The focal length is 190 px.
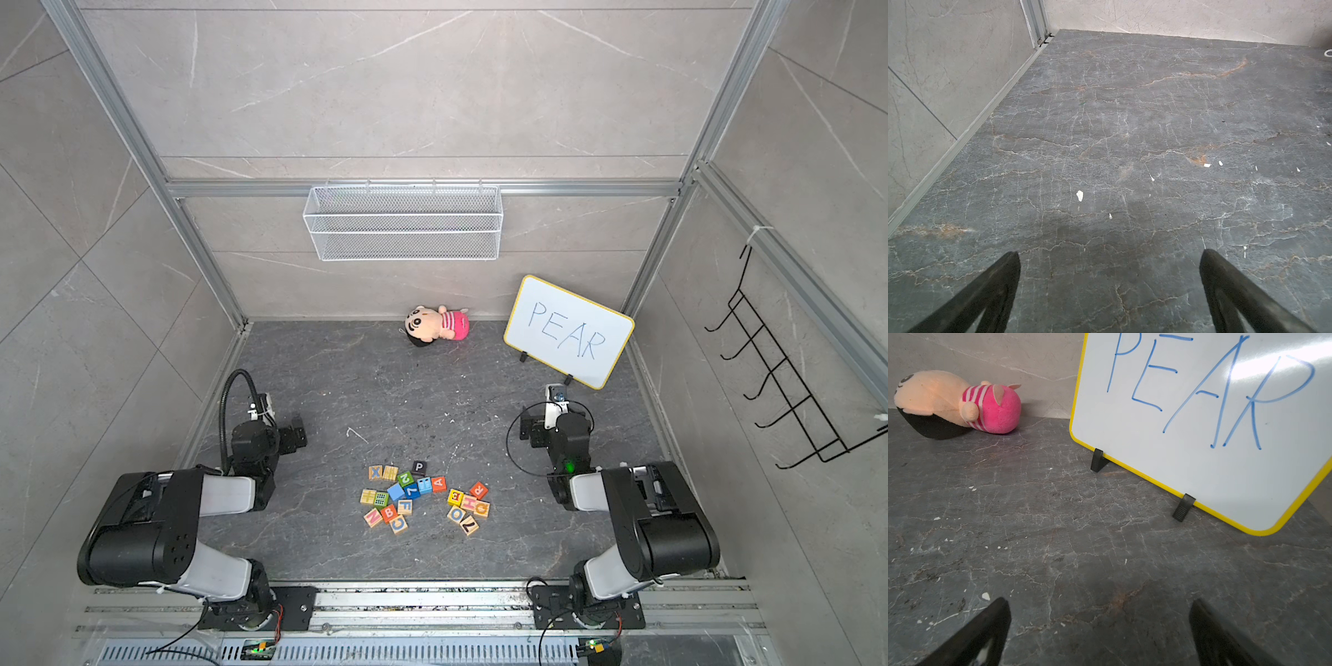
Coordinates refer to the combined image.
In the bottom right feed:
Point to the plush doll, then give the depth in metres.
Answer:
(961, 405), 0.290 metres

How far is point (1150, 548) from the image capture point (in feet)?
0.67

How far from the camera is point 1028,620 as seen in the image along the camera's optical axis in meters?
0.15

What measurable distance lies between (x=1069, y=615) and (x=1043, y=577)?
0.04m

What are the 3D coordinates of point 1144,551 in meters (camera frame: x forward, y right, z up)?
(0.202, 0.036, -0.052)

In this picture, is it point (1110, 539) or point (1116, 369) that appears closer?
point (1110, 539)

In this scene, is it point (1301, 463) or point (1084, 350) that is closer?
point (1301, 463)

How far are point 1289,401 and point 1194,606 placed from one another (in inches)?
7.24

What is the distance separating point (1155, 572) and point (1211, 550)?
0.07 meters

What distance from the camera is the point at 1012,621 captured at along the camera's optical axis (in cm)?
15.3

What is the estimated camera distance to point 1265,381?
0.17 m

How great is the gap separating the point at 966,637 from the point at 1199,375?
0.840 ft

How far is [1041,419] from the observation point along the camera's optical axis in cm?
38.0

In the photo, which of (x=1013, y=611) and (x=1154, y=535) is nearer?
(x=1013, y=611)

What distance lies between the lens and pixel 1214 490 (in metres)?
0.21

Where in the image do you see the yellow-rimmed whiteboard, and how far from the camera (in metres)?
[1192, 463], 0.216 metres

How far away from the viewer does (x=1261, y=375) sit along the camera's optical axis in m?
0.17

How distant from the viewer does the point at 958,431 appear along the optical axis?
0.32m

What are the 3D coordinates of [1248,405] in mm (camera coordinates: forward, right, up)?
(180, 130, 82)
